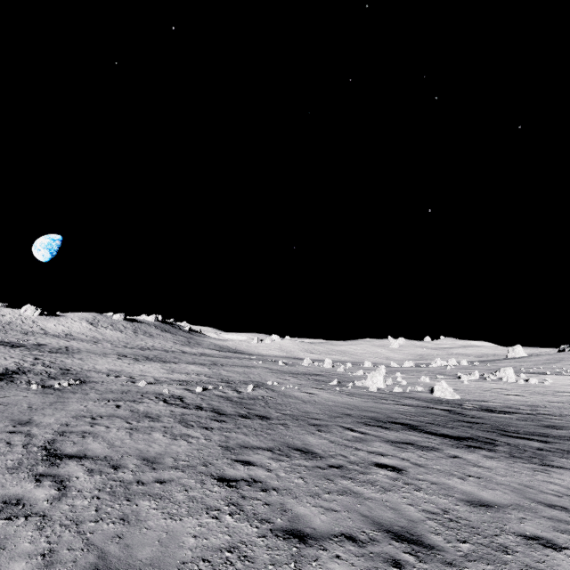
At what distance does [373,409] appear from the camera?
15.5m

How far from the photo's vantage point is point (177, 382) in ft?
65.9

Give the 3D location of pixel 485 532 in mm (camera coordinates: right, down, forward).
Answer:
(3474, 4275, 4930)

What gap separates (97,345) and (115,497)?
51614 mm

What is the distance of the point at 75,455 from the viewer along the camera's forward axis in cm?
689

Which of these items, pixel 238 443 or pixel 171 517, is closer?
pixel 171 517

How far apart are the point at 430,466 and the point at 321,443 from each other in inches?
121

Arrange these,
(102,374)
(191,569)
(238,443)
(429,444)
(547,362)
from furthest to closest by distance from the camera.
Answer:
1. (547,362)
2. (102,374)
3. (429,444)
4. (238,443)
5. (191,569)

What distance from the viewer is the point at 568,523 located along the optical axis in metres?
5.41

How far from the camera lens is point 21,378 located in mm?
18172

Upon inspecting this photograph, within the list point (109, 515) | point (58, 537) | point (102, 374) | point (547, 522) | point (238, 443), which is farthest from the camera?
point (102, 374)

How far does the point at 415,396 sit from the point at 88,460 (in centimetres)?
2120

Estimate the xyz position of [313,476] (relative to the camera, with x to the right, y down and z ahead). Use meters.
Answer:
(0.67, 4.46, 6.62)

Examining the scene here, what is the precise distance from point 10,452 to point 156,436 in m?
3.28

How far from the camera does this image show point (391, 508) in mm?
5492

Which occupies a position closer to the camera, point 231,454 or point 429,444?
point 231,454

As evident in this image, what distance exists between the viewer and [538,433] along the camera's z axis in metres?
12.7

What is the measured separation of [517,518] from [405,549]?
112 inches

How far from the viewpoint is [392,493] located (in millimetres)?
6066

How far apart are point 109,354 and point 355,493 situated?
3878 centimetres

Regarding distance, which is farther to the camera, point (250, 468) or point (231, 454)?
point (231, 454)

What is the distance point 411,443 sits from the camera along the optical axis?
9.73 meters

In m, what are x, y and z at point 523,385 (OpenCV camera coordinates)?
(24.12, 10.15, 28.86)
